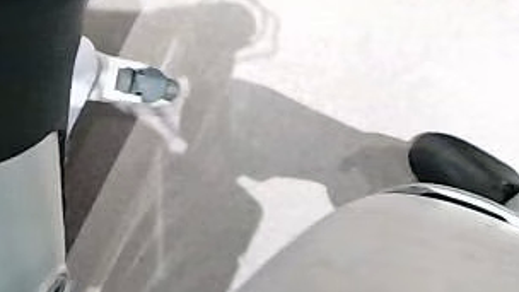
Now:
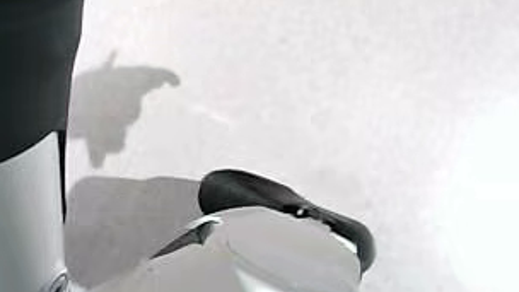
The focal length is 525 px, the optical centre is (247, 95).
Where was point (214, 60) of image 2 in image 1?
[437, 21]
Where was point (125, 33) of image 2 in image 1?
out of view
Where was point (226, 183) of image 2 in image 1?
[435, 151]
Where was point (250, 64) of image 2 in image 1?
[477, 30]
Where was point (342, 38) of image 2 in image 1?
out of view
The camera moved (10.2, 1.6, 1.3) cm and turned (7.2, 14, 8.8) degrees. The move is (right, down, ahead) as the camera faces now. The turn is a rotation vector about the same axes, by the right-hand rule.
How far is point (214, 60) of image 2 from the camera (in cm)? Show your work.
Match in image 1: (437, 21)
Lens distortion: small
Corrected for the turn = (437, 21) rotated by (-7.2, -14, -8.8) degrees = (293, 73)
Parallax in x = 293 - 214 = 79 px
Pixels from centre = 293 - 247 = 46 px
Depth = (focal length * move right - pixels from centre * move ahead) / parallax = (525 * 10.2 - 46 * 1.3) / 79 = (5355 - 59.8) / 79 = 5295.2 / 79 = 67.0 cm
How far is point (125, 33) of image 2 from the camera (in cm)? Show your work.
Match in image 1: out of view, so can't triangulate
Depth ~ 70.8 cm
